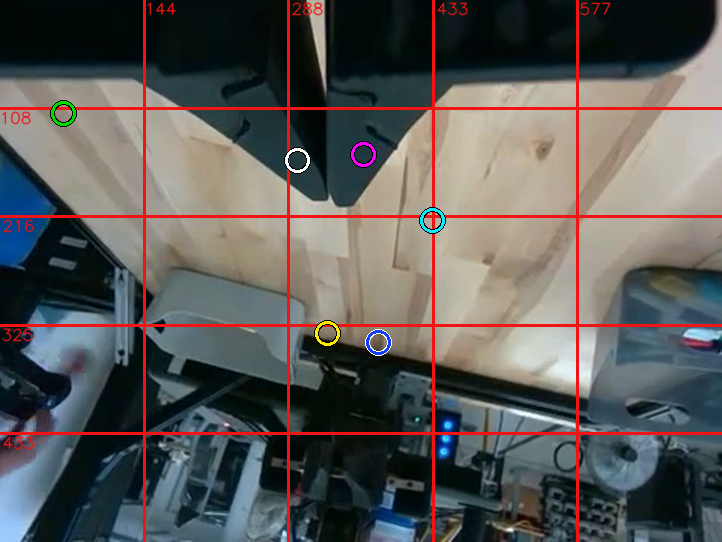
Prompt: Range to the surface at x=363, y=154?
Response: Somewhere near 8.0 centimetres.

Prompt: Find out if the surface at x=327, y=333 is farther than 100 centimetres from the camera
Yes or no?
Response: no

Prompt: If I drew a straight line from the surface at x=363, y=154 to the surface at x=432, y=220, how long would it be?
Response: It's about 32.4 centimetres.

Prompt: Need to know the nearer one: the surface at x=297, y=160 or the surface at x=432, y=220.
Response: It's the surface at x=297, y=160.

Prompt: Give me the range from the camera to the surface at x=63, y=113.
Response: It's 39.7 centimetres away.

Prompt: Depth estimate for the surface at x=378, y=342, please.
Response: The surface at x=378, y=342 sits about 62.8 centimetres away.

